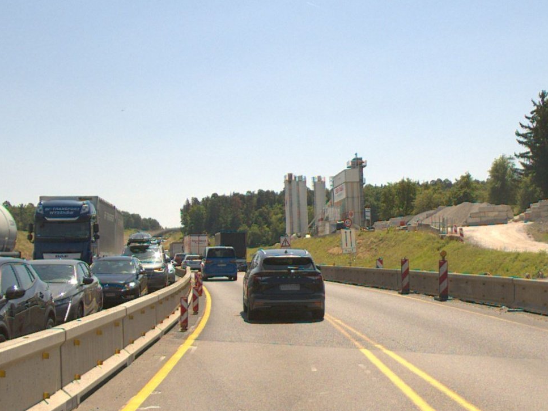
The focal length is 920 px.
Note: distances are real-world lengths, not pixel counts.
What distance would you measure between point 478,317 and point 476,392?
37.6 ft

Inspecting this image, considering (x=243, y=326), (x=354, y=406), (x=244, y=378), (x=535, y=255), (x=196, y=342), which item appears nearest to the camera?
(x=354, y=406)

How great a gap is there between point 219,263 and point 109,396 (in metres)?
40.4

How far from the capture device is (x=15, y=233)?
86.7ft

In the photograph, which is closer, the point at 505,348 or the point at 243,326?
the point at 505,348

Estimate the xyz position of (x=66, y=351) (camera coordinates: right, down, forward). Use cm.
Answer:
(-213, 143, 951)

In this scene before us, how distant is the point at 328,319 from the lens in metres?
21.1

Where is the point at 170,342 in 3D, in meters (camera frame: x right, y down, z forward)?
(-1.86, 2.36, 16.58)

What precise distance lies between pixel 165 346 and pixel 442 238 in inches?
2495

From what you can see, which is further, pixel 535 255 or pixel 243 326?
pixel 535 255

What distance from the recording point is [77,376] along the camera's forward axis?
964 cm

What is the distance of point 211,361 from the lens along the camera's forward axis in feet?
43.4

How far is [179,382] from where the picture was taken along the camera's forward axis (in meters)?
11.3

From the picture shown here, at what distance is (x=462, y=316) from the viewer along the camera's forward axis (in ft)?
69.7

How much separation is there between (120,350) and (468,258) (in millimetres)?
50990

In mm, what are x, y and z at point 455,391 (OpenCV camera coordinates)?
(2035, 1986, 10086)

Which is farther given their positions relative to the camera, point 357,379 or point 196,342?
point 196,342

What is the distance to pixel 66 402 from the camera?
29.7 feet

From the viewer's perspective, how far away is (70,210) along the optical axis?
40353 millimetres

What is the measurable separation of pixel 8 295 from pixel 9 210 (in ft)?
51.9

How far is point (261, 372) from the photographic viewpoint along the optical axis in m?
12.1

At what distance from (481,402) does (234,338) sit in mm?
8146

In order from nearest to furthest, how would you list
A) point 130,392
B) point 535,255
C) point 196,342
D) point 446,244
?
1. point 130,392
2. point 196,342
3. point 535,255
4. point 446,244
